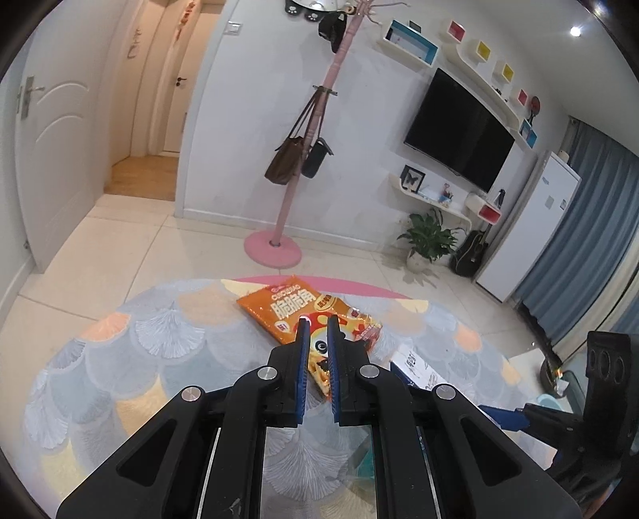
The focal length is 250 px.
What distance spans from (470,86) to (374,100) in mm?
850

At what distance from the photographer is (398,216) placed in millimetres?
1849

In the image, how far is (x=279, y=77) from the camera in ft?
3.537

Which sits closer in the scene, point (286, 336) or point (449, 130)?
point (286, 336)

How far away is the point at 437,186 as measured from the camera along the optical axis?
5.737 feet

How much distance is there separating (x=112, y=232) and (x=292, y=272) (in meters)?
1.198

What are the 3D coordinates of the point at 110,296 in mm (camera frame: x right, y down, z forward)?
(-974, 149, 825)

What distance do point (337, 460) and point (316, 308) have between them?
0.445ft

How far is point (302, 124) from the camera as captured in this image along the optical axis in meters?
1.142

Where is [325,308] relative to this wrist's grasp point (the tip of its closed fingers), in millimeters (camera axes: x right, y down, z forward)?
(5, 6, 97)

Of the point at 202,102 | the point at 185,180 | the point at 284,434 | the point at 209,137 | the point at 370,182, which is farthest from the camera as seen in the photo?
the point at 370,182

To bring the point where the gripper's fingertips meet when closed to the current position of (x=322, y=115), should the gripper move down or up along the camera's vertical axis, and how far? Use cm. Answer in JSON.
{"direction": "up", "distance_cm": 78.8}

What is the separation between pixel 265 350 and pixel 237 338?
2.5 centimetres

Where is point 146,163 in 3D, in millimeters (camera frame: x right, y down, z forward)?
(-1804, -1040, 1918)

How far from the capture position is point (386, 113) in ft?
4.363

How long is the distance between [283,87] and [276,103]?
11.2 centimetres

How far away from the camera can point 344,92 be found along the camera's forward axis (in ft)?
3.955

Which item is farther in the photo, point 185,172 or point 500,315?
point 500,315

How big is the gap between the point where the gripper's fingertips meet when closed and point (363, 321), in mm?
101

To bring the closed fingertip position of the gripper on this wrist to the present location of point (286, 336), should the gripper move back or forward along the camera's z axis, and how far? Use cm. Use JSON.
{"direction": "forward", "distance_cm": 5.8}

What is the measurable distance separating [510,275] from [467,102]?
1.779 meters

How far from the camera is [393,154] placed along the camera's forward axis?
1.521 m

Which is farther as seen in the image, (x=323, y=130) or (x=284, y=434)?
(x=323, y=130)

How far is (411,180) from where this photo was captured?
5.437 feet

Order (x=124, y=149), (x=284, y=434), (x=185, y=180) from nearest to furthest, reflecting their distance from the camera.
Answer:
(x=284, y=434) → (x=185, y=180) → (x=124, y=149)

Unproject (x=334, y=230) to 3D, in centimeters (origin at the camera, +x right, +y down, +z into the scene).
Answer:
(10.0, -24.8, 182.5)

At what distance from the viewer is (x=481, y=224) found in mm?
2123
